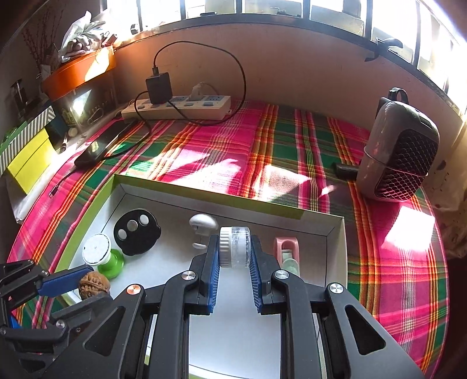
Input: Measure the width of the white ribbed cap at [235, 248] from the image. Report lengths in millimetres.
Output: Probably around 19 millimetres.
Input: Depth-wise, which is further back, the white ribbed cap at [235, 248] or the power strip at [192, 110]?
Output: Looks like the power strip.
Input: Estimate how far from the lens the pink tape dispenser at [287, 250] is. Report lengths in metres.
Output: 0.132 metres or so.
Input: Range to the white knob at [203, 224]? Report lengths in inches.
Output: It's 5.8 inches away.
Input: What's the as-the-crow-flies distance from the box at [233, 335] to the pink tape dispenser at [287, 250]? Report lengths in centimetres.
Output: I'd say 8.1 centimetres.
